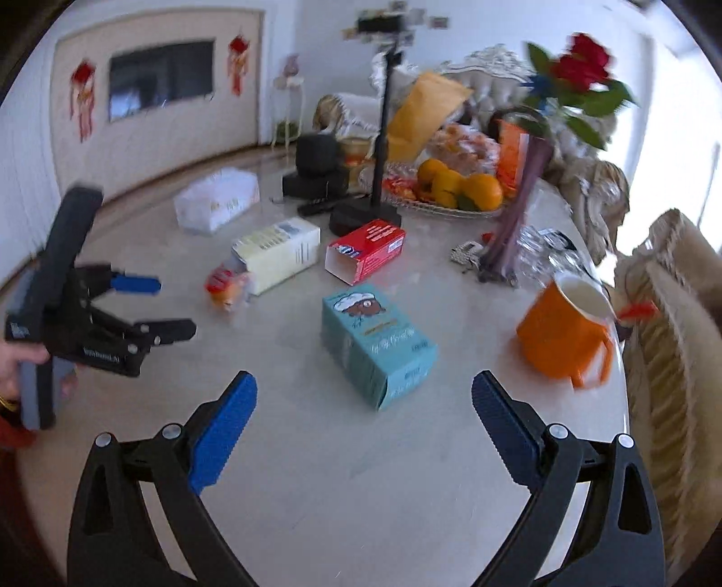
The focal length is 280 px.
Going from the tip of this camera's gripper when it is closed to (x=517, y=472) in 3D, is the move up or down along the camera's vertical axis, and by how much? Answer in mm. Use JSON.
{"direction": "down", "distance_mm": 20}

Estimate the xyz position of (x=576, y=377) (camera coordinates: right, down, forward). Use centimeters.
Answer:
(19.6, 7.5, 19.5)

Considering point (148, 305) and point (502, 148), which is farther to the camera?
point (502, 148)

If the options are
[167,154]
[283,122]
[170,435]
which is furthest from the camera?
[283,122]

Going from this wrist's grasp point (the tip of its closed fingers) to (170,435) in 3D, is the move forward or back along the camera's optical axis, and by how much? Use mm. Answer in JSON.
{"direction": "back", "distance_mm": 69}

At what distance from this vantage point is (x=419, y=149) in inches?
23.13

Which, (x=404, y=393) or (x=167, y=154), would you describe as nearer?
(x=404, y=393)

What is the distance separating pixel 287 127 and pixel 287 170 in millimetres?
3023

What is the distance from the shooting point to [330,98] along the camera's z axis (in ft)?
4.066

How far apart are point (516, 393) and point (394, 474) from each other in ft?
0.429

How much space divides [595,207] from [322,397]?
124.7cm

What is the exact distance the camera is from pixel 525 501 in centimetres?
13.3

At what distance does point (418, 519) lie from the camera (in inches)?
5.14

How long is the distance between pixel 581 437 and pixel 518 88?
1.926m

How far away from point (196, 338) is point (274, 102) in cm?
365.3

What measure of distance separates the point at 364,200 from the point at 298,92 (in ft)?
10.800

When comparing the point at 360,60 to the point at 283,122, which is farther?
the point at 283,122

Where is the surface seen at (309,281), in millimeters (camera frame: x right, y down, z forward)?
(-63, -16, 305)

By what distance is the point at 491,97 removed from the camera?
1291 mm

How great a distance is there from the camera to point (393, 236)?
1.078 feet

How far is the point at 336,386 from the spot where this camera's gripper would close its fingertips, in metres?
0.089

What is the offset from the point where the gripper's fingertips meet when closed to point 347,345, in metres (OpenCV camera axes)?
(-0.014, -0.001, 0.068)

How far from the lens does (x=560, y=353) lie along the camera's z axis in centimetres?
20.2

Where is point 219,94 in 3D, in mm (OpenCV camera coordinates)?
(-1644, -2275, 2177)

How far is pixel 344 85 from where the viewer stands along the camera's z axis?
2414 millimetres

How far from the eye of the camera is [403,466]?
0.161 m

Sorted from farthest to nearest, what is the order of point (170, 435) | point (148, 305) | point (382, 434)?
point (148, 305) → point (382, 434) → point (170, 435)
